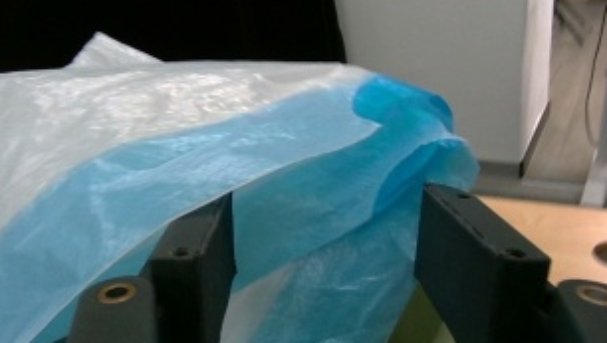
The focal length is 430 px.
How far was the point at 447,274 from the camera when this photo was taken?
0.089 m

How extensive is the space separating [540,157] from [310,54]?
3.640 ft

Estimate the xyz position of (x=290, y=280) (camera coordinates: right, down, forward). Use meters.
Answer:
(-0.004, 0.030, 0.117)

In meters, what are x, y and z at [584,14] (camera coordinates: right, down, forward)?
(2.278, -1.272, 3.627)

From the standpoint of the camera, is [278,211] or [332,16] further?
[332,16]

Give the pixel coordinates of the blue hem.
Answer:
(266,183)

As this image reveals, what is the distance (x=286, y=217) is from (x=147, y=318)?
0.062 meters

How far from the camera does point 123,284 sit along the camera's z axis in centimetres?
6.8

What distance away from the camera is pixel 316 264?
121 mm

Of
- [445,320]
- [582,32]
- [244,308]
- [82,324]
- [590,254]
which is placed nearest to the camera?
[82,324]

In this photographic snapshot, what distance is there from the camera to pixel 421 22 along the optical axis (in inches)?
68.36

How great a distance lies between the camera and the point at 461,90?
178.9cm

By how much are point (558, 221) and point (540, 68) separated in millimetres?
1751

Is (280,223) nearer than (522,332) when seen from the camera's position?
No

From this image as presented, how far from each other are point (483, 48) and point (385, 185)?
1.756 m

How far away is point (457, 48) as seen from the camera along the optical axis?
67.88 inches

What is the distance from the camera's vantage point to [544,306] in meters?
0.073

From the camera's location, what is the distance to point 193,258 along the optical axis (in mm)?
71
